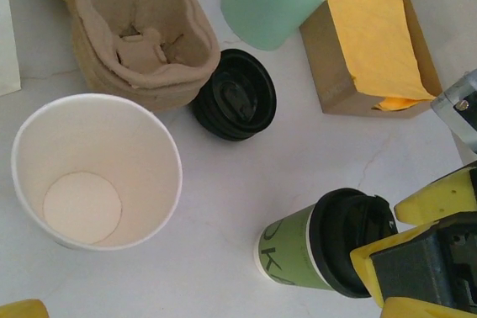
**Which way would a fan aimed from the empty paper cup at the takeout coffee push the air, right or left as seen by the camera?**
Right

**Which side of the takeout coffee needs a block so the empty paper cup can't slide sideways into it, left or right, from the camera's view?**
Left

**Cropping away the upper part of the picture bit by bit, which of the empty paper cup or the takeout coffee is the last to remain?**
The takeout coffee

